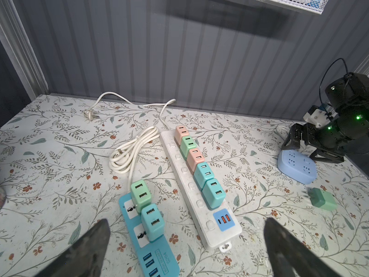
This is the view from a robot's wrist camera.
Is the teal power strip @ (156, 259) positioned to the left or right of the gripper in this frame?
Answer:
Left.
How far above or below the gripper's pointing line is the teal power strip @ (156, 259) in the wrist camera image in inches?
Answer:
Down: 7.1 inches.
Would a 2 inches advance of the TCP along its approach vector fall short of the teal power strip @ (156, 259)?
Answer:
Yes.
